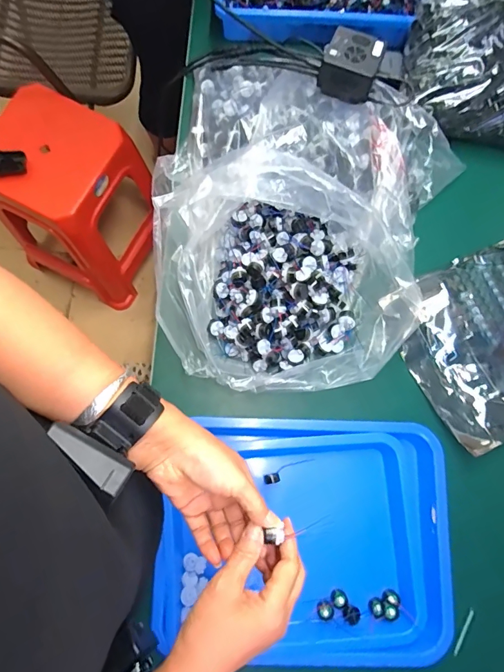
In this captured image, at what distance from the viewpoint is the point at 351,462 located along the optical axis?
0.580 m

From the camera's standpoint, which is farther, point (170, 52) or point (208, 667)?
point (170, 52)

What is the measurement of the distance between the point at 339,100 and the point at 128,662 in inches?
27.85

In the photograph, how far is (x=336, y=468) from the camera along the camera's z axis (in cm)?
57.8

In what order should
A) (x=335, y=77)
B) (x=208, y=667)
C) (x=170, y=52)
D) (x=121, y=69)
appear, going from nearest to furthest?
(x=208, y=667) → (x=335, y=77) → (x=170, y=52) → (x=121, y=69)

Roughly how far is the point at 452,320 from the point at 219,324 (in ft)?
1.114

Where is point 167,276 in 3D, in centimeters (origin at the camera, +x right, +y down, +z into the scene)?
(-12.0, -8.2, 56.7)

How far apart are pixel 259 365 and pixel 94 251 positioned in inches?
29.48

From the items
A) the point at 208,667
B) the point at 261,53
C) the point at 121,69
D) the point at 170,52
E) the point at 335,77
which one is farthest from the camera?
the point at 121,69

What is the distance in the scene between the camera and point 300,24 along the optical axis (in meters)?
0.684

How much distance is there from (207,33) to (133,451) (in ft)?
2.508

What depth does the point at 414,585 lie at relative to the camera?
1.741 feet

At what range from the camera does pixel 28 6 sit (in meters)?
1.196

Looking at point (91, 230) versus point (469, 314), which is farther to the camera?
point (91, 230)

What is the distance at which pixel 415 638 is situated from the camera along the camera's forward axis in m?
0.504

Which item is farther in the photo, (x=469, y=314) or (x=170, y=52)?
(x=170, y=52)

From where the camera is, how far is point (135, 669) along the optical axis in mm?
324

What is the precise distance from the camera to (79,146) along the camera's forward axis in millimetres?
953

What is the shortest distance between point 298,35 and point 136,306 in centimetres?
96.4

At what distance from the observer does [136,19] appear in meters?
0.929

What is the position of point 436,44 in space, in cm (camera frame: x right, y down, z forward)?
(28.2, -44.9, 64.9)

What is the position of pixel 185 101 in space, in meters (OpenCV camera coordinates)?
(-0.113, -0.389, 0.685)

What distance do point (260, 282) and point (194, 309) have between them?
9.8 centimetres
